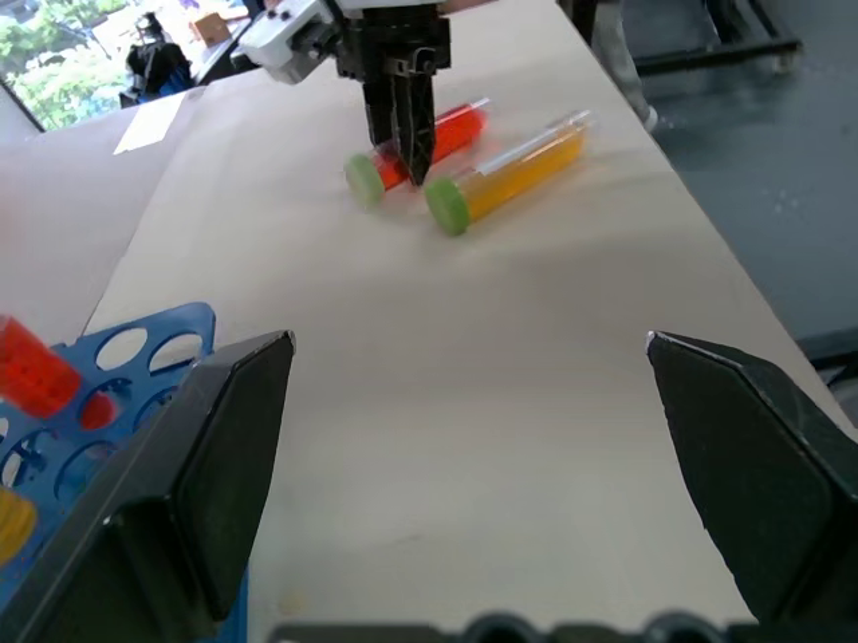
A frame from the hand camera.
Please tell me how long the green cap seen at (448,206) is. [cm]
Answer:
3.6 centimetres
